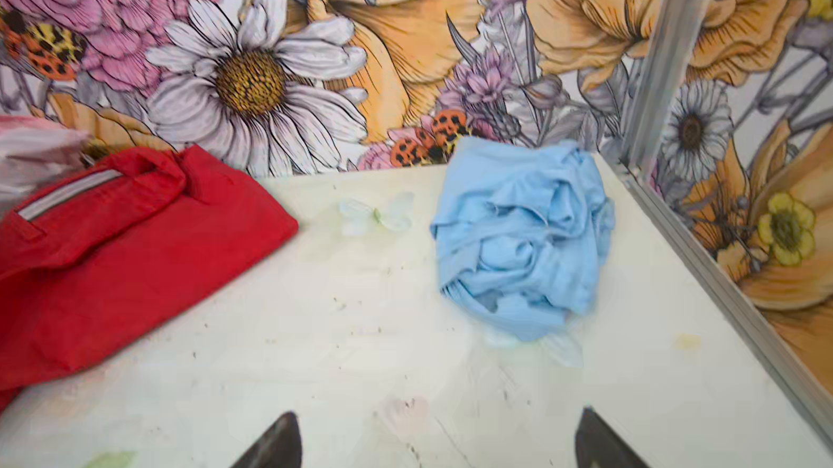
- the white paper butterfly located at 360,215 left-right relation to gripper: left
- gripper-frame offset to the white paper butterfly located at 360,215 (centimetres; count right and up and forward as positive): (-9.7, -10.9, 36.1)
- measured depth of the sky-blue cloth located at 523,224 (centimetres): 30.8
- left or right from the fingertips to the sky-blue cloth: right
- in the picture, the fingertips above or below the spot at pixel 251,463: above
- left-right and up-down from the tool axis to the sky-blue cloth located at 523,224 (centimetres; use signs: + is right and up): (7.7, -4.9)
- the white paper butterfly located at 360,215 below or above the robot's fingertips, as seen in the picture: above
